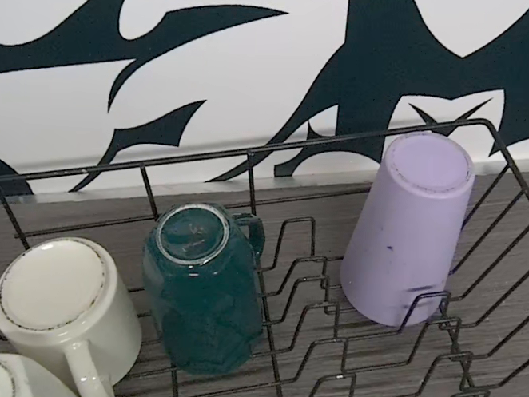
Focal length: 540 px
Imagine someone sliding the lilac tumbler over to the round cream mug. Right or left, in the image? Left.
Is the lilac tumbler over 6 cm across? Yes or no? Yes.
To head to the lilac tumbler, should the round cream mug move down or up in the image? Up.
